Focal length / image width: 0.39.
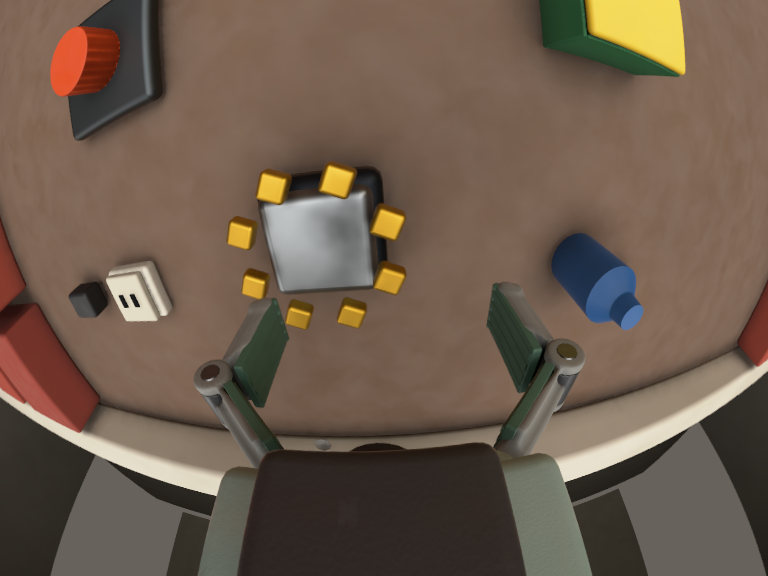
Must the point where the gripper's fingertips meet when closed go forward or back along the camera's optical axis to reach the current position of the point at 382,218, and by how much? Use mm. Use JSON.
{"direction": "forward", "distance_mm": 29}

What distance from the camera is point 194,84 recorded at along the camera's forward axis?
0.525ft

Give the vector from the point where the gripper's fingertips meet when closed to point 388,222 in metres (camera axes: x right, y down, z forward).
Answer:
(0.002, -0.048, 0.031)

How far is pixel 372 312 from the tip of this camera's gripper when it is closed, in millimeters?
140

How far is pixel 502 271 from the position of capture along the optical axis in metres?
0.253

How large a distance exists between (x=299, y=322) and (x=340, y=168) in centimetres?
10.9

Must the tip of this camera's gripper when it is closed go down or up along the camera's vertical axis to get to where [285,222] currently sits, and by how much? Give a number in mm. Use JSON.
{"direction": "up", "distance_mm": 52}

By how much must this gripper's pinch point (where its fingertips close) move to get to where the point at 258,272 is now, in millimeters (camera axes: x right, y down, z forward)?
(-85, -21, 54)

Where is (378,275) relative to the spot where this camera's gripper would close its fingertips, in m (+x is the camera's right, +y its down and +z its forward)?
(-0.004, -0.018, 0.050)

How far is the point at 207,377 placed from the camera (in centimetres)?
8.7

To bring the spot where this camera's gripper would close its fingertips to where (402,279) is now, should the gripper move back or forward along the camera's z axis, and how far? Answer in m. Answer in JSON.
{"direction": "forward", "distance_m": 0.051}

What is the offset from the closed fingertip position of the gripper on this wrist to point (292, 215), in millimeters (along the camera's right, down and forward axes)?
(-58, -56, 43)

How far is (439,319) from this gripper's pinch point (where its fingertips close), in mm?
155

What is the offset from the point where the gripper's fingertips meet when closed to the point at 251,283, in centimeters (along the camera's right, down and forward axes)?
(-8.8, -1.4, 5.0)

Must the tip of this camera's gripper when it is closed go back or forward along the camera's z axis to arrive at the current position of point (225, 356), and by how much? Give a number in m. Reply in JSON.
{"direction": "back", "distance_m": 0.037}

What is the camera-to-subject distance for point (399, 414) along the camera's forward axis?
36.4 cm

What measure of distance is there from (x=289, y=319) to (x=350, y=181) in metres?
0.104

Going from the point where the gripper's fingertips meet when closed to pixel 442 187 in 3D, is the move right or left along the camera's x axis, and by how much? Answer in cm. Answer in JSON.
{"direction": "right", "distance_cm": 4.3}

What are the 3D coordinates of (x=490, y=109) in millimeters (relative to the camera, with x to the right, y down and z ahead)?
(77, -128, 181)

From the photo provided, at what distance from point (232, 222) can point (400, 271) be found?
0.108 metres
